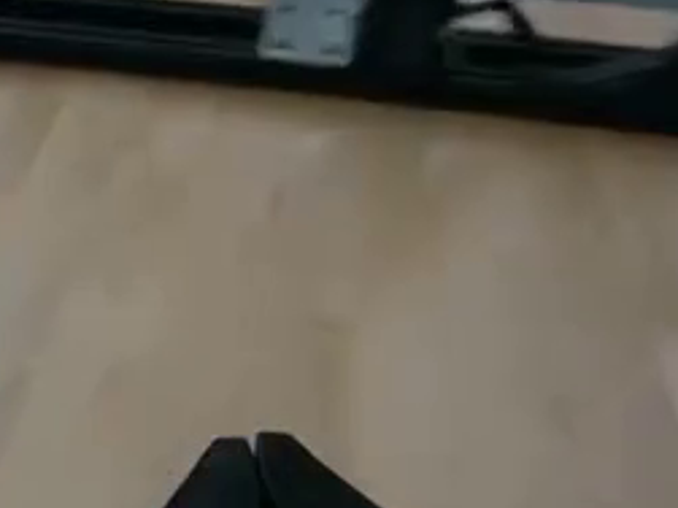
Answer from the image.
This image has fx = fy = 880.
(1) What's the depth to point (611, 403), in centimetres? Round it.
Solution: I'd say 36cm.
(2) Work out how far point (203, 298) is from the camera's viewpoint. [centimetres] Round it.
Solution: It's roughly 37cm from the lens.
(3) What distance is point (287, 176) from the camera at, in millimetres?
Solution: That's 450mm.
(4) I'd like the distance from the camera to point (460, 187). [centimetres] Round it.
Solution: 47cm from the camera.
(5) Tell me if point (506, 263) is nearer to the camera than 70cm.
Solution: yes
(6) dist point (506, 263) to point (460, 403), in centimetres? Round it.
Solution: It comes to 10cm.
